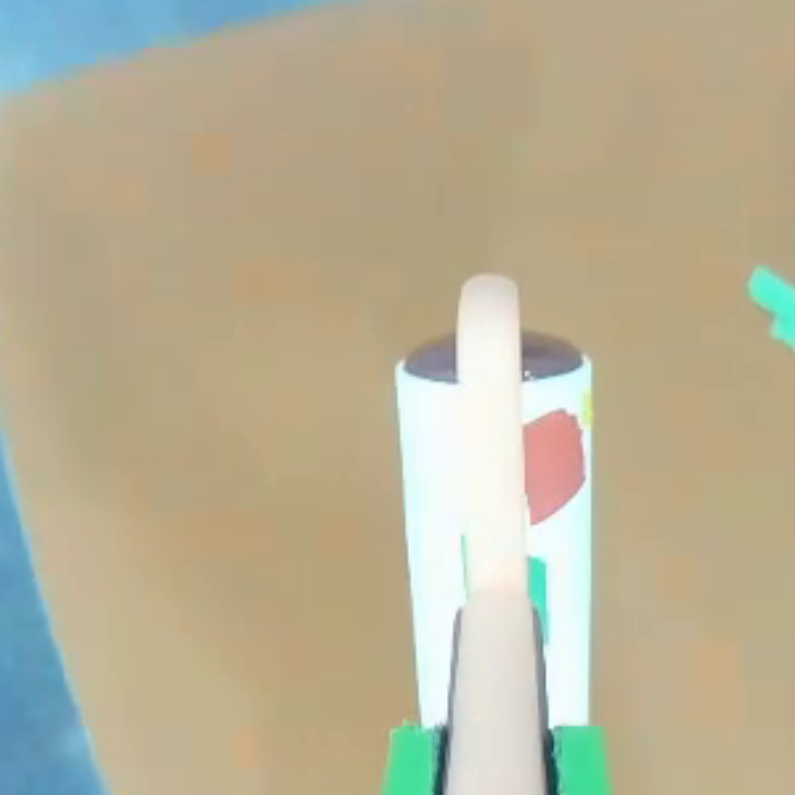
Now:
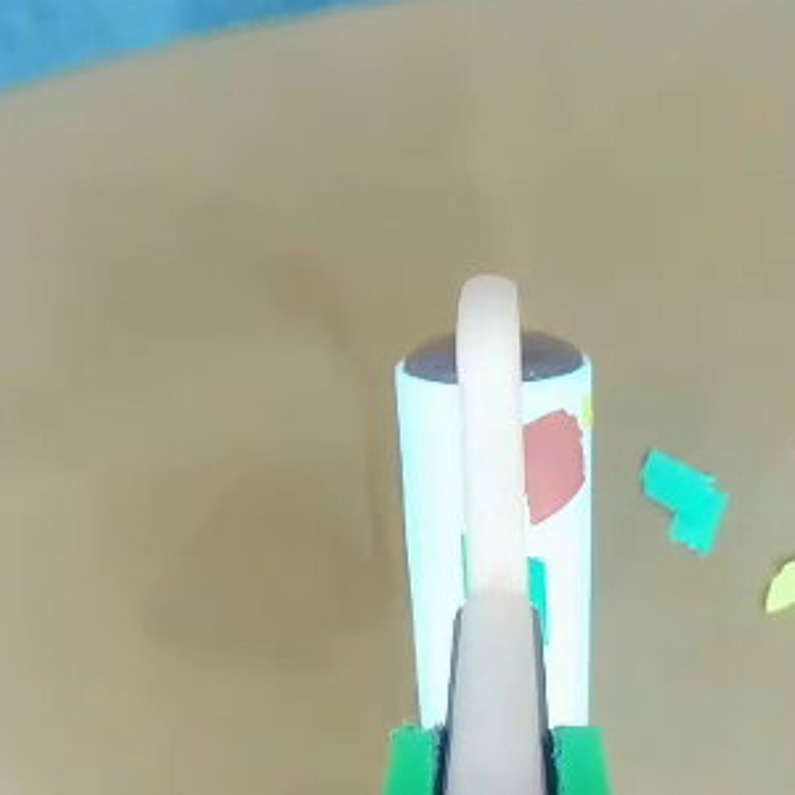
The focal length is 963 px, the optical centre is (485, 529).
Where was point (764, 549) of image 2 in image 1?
out of view
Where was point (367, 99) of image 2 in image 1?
[553, 23]
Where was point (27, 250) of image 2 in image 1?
[323, 109]
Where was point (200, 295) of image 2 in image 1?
[440, 143]
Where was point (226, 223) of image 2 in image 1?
[459, 98]
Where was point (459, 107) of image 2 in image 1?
[614, 30]
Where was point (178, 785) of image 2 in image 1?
[396, 503]
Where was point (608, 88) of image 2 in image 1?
[715, 20]
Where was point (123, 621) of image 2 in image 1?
[370, 367]
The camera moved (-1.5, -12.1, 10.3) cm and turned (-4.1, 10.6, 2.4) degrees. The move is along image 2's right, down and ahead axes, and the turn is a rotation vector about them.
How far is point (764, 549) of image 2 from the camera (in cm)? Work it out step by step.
Same point in image 1: out of view, so can't triangulate
Depth: about 32.2 cm
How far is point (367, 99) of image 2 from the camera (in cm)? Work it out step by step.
Same point in image 1: (553, 23)
Lens distortion: too large to triangulate
Depth: about 25.4 cm
